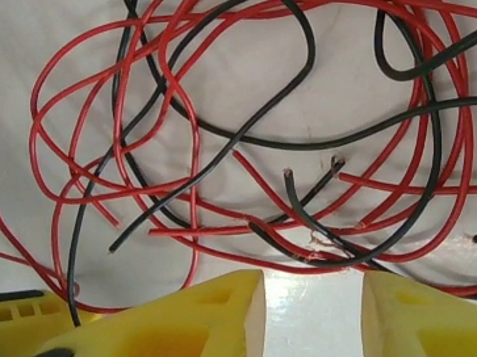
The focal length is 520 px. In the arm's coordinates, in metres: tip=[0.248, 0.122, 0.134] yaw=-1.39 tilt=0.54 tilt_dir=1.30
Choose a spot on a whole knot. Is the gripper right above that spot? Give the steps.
Whole knot: pixel (335, 125)
Spot straight below the gripper: (460, 134)
Offset right in the picture ≈ -0.054 m
Offset up in the picture ≈ -0.004 m
Picture right, in the arm's axes = (cos(yaw), sin(yaw)) = (cos(-1.39), sin(-1.39)) = (0.180, -0.984)
Picture up, in the arm's axes = (-sin(yaw), cos(yaw)) = (0.984, 0.180)
Move = offset right × picture right + offset up × picture up = -0.054 × (0.180, -0.984) + (-0.004) × (0.984, 0.180) = (-0.014, 0.052) m
Target = tip + move = (0.248, 0.122) + (-0.014, 0.052) = (0.234, 0.174) m
Distance to move = √((-0.014)² + 0.052²) = 0.054 m
Lined up (within 0.02 m)? 0.054 ≥ 0.02, so no
